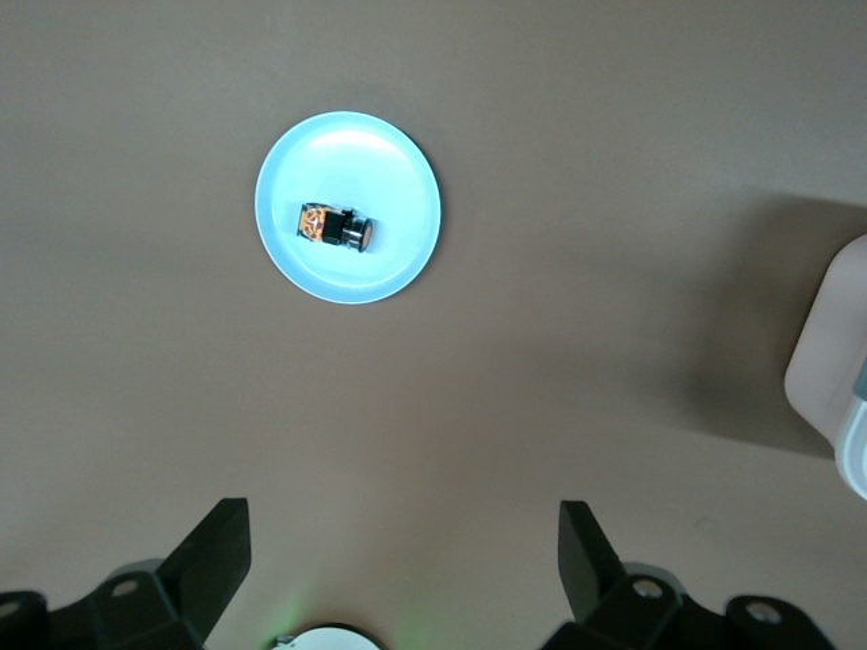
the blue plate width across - 18.4 centimeters
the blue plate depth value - 51.1 centimeters
